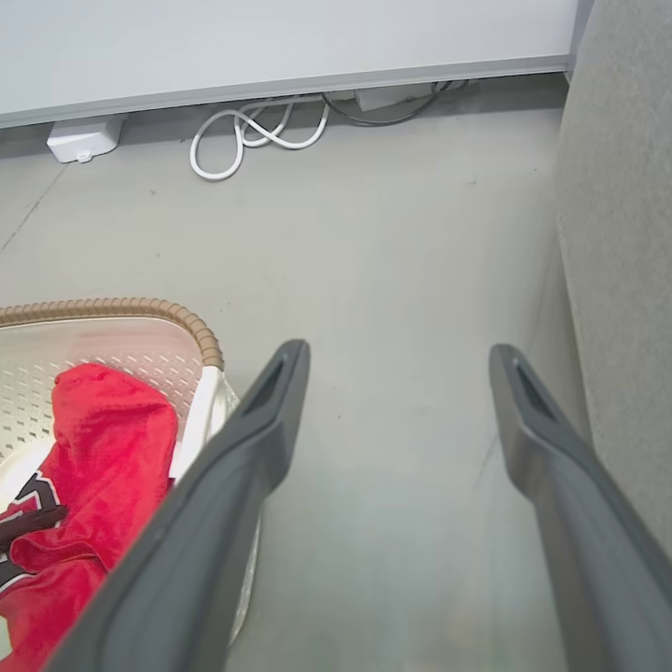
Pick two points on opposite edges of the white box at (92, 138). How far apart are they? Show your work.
Actual size ≈ 9.7 cm
Edges: (48, 144), (118, 136)
Size in pixels = √((118 - 48)² + (144 - 136)²) = 70 px
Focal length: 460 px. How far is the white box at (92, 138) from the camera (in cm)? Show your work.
Distance from the camera = focal length × actual size / size in pixels = 460 × 9.7 / 70 = 63.7 cm
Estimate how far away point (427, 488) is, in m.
0.351
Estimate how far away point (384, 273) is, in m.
0.478
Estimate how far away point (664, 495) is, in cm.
15.4
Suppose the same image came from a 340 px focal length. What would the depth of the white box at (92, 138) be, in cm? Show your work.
Distance from the camera = focal length × actual size / size in pixels = 340 × 9.7 / 70 = 47.1 cm
